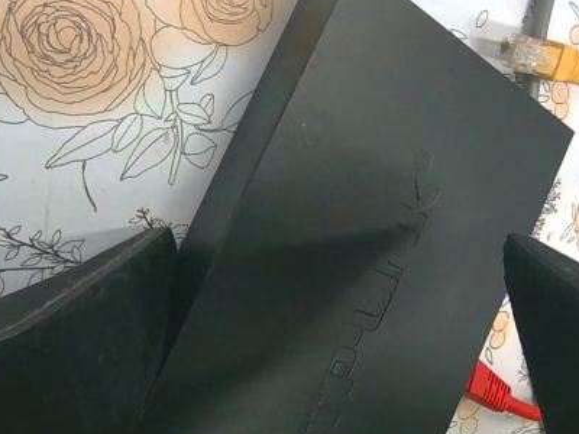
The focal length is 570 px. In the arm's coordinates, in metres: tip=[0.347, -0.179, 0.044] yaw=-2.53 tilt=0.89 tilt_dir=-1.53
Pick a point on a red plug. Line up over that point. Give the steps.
Red plug: pixel (489, 389)
Going straight down, the gripper lands at: (333, 244)
Offset right in the picture ≈ 0.079 m
Offset up in the picture ≈ -0.072 m
Picture right, in the arm's axes = (cos(yaw), sin(yaw)) = (cos(-2.53), sin(-2.53)) = (-0.819, -0.574)
Picture up, in the arm's axes = (-sin(yaw), cos(yaw)) = (0.574, -0.819)
Move = offset right * picture right + offset up * picture up = 0.079 * (-0.819, -0.574) + (-0.072) * (0.574, -0.819) = (-0.106, 0.014) m
Goal = tip + move = (0.347, -0.179) + (-0.106, 0.014) = (0.241, -0.165) m
Length of the move = sqrt((-0.106)^2 + 0.014^2) = 0.107 m
Lined up already (within 0.02 m)? 0.107 >= 0.02, so no
